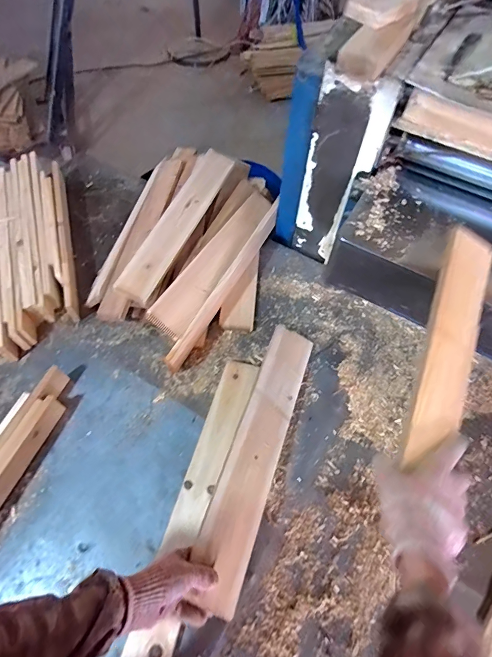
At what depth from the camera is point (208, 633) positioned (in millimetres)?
568

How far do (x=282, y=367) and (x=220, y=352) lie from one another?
0.15 meters

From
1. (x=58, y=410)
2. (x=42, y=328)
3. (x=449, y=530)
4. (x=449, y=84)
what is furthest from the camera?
(x=42, y=328)

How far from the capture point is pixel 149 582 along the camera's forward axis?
1.558 feet

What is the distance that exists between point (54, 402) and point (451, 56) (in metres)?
0.91

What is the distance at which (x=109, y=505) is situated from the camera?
66.7cm

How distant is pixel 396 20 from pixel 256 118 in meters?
1.66

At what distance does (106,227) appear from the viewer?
3.201ft

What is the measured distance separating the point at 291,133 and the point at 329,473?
665mm

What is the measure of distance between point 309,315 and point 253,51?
6.756 ft

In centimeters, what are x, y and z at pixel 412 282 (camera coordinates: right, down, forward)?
(28.5, -7.8, 63.9)

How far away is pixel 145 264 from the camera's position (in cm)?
80.2

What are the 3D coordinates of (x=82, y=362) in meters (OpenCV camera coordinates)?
(-0.344, 0.072, 0.789)

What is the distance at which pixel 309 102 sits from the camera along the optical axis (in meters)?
0.67

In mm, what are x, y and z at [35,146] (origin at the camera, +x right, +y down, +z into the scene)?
(-1061, -916, 1886)

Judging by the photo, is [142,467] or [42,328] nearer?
[142,467]

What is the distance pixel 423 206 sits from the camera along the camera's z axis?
0.68 metres

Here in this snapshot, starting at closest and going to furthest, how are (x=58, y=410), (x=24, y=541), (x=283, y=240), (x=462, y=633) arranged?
(x=462, y=633), (x=24, y=541), (x=58, y=410), (x=283, y=240)

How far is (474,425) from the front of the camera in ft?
2.44

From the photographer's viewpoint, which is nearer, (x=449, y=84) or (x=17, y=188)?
(x=449, y=84)

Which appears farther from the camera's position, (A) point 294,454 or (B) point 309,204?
(B) point 309,204

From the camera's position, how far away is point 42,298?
2.618 feet

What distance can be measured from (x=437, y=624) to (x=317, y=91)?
0.74 m
